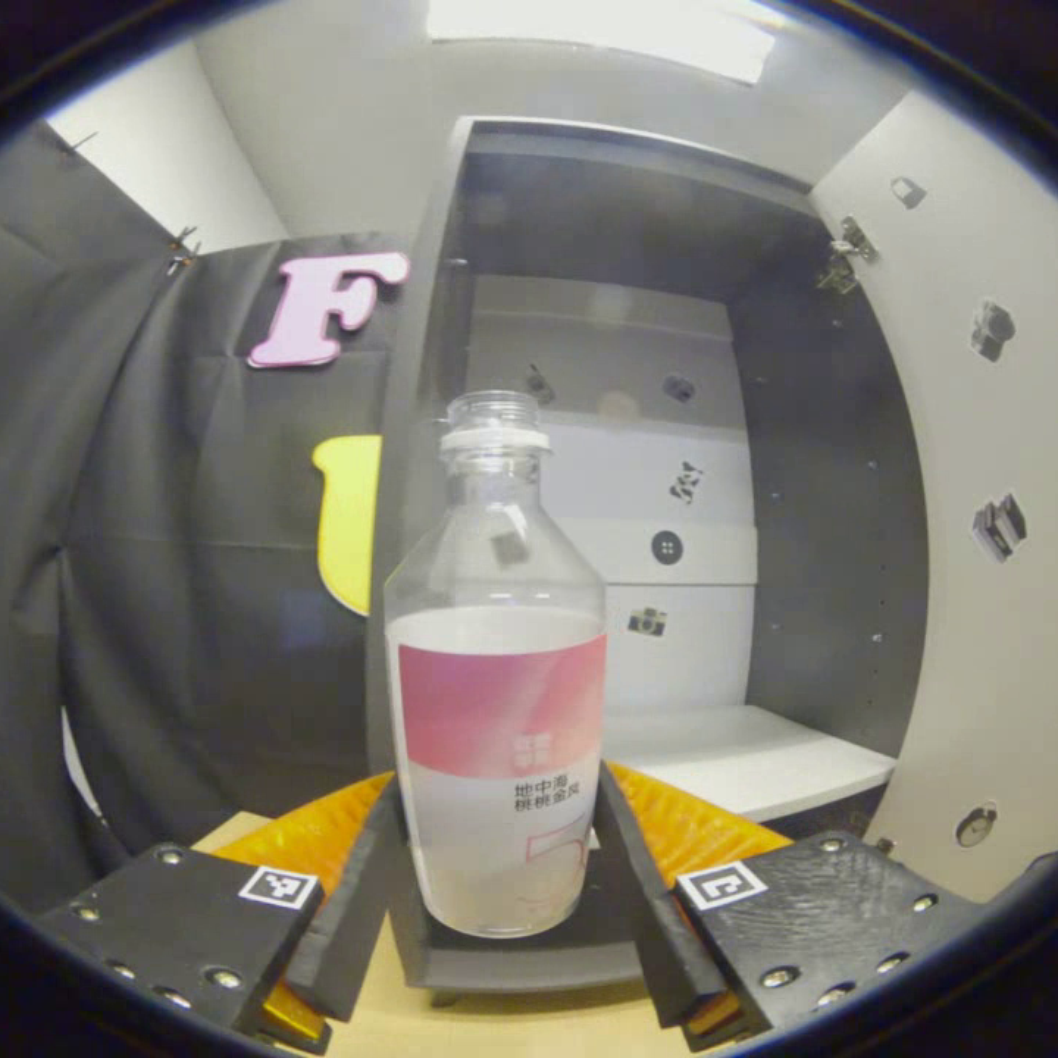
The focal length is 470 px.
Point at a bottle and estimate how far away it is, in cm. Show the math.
Position in the image: (492, 589)
Opposite edges: (388, 670), (604, 658)
Apparent size = √((604 − 388)² + (670 − 658)²) = 216 px
Real size ≈ 5.3 cm
Distance from the camera = focal length × real size ÷ apparent size = 470 × 5.3 ÷ 216 = 11.5 cm
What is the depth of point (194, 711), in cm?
64.2
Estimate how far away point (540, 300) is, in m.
0.581
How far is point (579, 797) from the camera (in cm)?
10.8
